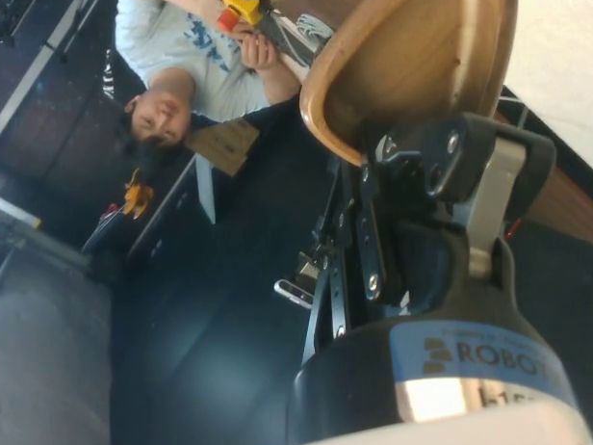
| distance from the spot at 178,234 to the person at pixel 186,59 (m) | 2.46 |
| farther target (the spot at 94,7, the person at pixel 186,59) | spot at 94,7 |
| measured distance the spot at 0,179 to the spot at 118,179 (m) | 0.82 |
| depth order the spot at 204,283 vs the spot at 118,179 - farther | spot at 118,179 |
| the spot at 49,143 vs the spot at 262,438 nearer camera | spot at 262,438 |
| straight-line distance the spot at 204,283 to the spot at 262,438 (m) | 1.31 |
| Euclidean the spot at 94,7–the spot at 49,143 (m) | 1.03 |
| estimated depth of the spot at 178,234 (m) | 4.11 |
